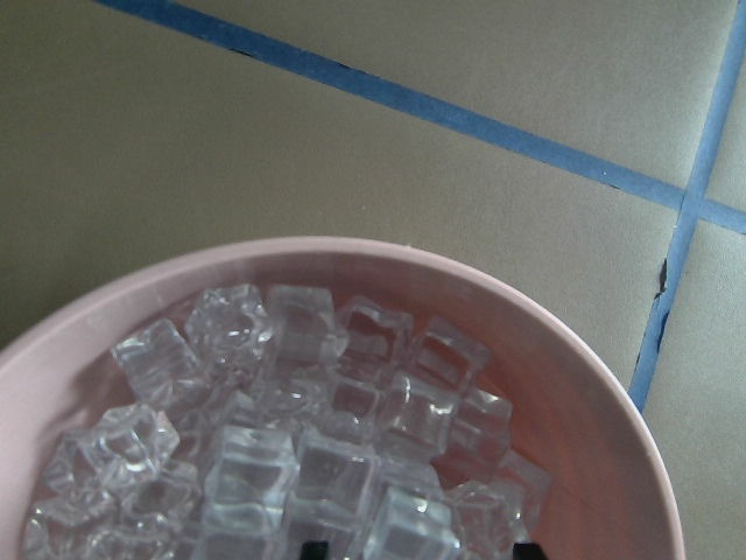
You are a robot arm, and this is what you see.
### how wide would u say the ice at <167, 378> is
0.8 in

